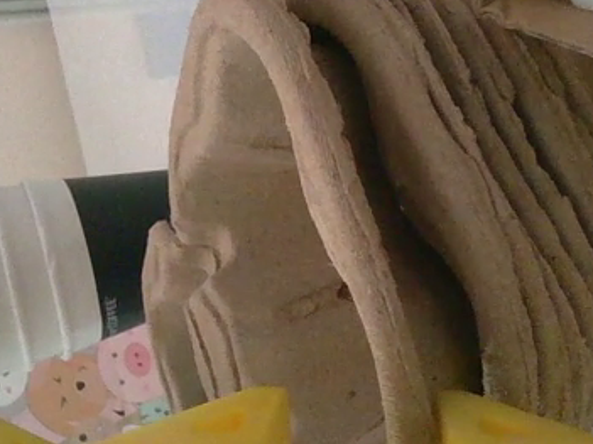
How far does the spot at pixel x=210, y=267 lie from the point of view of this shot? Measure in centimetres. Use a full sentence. The range from the camera to the spot at pixel x=210, y=267 is 17.5cm.
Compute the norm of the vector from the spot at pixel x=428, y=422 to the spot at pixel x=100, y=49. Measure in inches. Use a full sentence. The straight-line distance between the spot at pixel x=428, y=422 and the spot at pixel x=100, y=49 is 24.3in.
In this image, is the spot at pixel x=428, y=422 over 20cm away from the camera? No
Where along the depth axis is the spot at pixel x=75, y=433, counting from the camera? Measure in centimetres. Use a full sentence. The spot at pixel x=75, y=433 is at a depth of 53.5cm.
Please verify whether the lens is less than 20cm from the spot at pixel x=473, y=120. Yes
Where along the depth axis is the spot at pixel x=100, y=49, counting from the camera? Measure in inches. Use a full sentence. The camera sees the spot at pixel x=100, y=49 at a depth of 25.1in.
